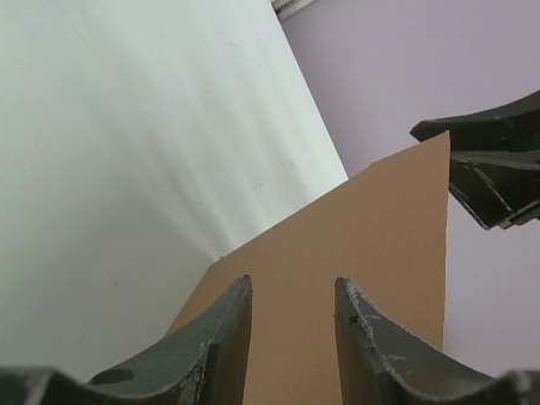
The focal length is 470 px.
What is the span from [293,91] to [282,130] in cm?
10.1

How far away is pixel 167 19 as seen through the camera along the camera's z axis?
0.51 meters

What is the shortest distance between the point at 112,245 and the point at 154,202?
6.3 centimetres

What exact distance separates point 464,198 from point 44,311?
30.5 cm

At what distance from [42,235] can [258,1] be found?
1.738 feet

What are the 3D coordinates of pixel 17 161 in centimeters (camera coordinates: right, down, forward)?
(-16.5, -2.6, 31.4)

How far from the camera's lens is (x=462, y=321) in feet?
2.86

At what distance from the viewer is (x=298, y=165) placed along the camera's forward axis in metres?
0.65

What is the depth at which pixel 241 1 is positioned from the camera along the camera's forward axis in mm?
666

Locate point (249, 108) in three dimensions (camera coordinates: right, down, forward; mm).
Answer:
(-25, -116, 589)

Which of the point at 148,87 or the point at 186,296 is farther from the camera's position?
the point at 148,87

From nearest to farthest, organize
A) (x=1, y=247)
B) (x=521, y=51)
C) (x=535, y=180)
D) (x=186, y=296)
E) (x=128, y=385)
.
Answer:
1. (x=128, y=385)
2. (x=1, y=247)
3. (x=535, y=180)
4. (x=186, y=296)
5. (x=521, y=51)

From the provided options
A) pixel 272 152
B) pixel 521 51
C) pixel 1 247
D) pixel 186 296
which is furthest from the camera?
pixel 521 51

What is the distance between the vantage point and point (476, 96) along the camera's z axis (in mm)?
743

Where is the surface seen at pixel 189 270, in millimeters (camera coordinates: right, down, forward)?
(-70, 60, 411)

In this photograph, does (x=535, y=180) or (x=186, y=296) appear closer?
(x=535, y=180)

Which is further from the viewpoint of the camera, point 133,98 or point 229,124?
point 229,124

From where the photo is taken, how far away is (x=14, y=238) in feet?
0.97

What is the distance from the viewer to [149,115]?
434 mm

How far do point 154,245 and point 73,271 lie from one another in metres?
0.08

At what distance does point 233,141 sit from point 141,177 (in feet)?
0.52

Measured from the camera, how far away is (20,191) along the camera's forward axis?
0.31m

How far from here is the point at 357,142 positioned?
0.84 m
